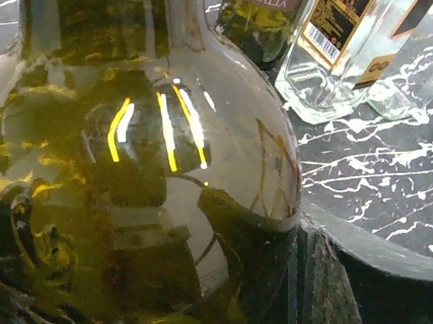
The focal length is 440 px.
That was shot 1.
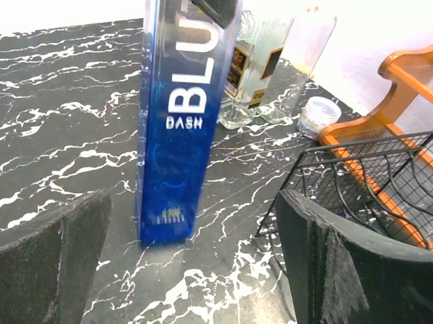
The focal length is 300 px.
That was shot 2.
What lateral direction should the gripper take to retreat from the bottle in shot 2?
left
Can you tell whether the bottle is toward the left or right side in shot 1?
left
